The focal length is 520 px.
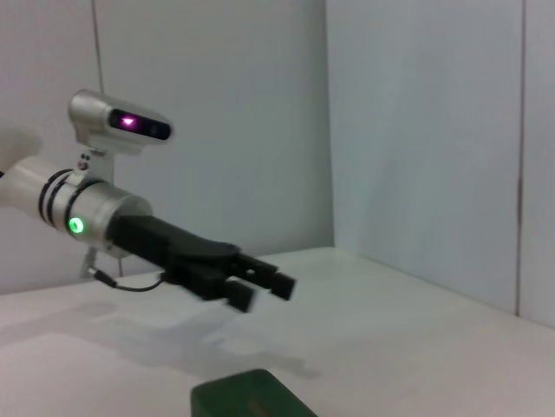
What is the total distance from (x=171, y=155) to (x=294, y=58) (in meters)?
0.276

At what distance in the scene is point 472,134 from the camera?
0.647 meters

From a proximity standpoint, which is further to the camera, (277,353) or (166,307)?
(166,307)

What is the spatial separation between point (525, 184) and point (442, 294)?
20.7 cm

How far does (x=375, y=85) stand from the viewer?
80.9cm

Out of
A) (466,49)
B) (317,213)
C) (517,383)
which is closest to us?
(517,383)

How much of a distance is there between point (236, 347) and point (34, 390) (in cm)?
19.7

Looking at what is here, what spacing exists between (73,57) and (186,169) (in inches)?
9.14

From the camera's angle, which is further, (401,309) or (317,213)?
(317,213)

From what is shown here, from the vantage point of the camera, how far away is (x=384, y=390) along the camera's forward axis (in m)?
0.474

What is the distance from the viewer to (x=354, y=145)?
0.882m

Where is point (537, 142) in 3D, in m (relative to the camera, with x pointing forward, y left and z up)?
(0.555, -0.266, 0.070)

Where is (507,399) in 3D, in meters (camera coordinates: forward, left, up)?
(0.453, -0.192, -0.162)

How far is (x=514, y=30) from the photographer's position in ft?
1.865

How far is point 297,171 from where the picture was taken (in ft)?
3.154

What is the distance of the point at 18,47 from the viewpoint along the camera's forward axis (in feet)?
2.366

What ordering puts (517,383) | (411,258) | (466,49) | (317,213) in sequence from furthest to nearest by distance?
(317,213) → (411,258) → (466,49) → (517,383)

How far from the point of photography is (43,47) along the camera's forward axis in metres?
0.736

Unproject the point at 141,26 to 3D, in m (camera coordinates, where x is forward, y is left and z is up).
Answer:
(0.791, 0.211, 0.274)

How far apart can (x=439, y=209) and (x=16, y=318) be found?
569mm

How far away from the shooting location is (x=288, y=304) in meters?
0.695

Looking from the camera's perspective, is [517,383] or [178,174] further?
[178,174]

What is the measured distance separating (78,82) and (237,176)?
0.287 meters
